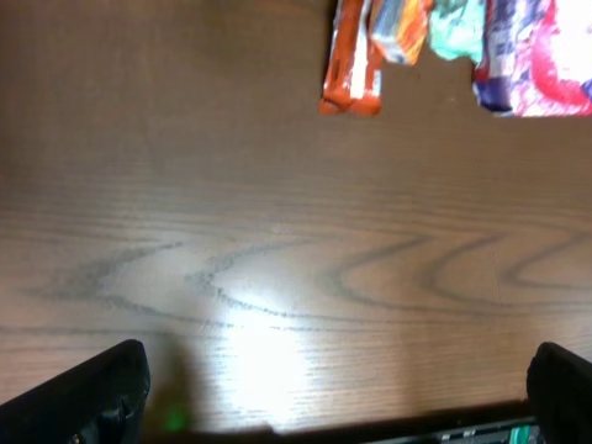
What's the range from the camera to the point at [418, 181]?
Answer: It's roughly 0.362m from the lens.
is the point at [376, 159] closer than 0.2m to the camera
Return a boolean.
Answer: false
What's the range from the camera to the point at [62, 135]?
Answer: It's 0.312m away.
How much distance separates the camera from the point at [93, 401]?
Answer: I'd say 0.080m.
Range to the point at [100, 271]?
Answer: 0.339m.
Say the depth of the point at [406, 86].
Answer: Approximately 0.341m.
How far is the point at [206, 138] from where the picture was taken?
Answer: Around 0.327m.
